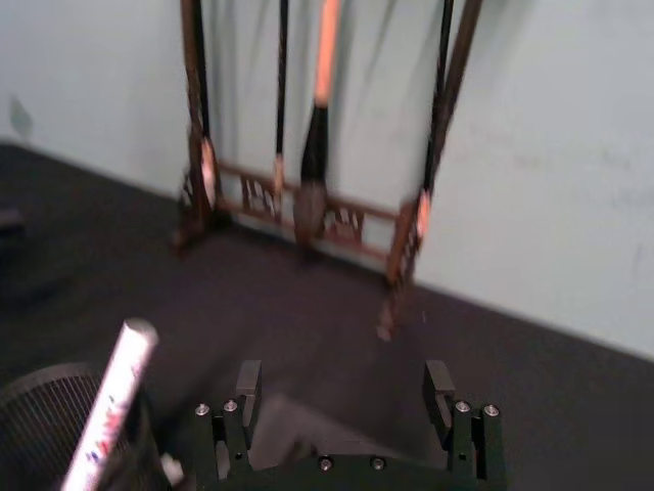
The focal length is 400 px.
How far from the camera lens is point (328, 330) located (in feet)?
1.273

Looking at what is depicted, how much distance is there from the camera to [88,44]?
1.723 feet

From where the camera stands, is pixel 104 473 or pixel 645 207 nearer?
pixel 104 473

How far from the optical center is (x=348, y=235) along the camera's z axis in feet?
1.344

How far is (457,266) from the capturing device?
1.406 feet

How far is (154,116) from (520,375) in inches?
20.58

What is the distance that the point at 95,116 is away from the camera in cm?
58.4

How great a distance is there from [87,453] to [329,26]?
0.313 m

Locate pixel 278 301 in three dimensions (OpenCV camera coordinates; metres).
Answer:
(-0.048, 0.057, 0.417)

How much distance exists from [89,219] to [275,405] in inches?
14.31

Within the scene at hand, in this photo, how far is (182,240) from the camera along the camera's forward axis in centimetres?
45.4

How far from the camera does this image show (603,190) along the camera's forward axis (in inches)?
13.25

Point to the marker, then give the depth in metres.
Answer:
(107, 419), 0.196 metres

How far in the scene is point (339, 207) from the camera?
15.55 inches

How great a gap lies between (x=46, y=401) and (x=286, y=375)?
174 mm

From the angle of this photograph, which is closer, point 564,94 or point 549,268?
point 564,94

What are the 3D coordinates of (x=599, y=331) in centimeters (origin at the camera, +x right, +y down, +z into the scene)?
(27.1, 8.5, 39.4)
